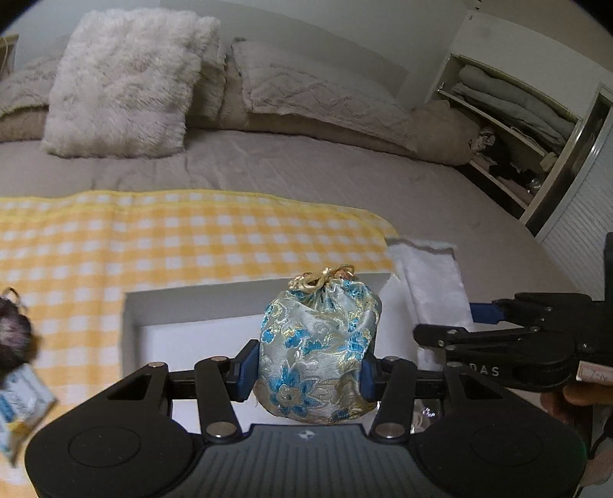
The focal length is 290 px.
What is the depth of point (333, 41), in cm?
87.4
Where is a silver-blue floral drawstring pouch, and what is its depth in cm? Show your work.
Pixel: (320, 325)
Edge pixels: (260, 340), (374, 346)
Span in the image = √((374 - 260)² + (346 - 340)²) = 114 px
Actual span ≈ 5.2 cm
Distance = focal length × actual span / span in the image = 290 × 5.2 / 114 = 13.2 cm
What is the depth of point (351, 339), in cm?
12.4
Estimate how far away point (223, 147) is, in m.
0.603
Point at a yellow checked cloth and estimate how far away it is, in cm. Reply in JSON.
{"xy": [71, 254], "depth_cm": 26.9}
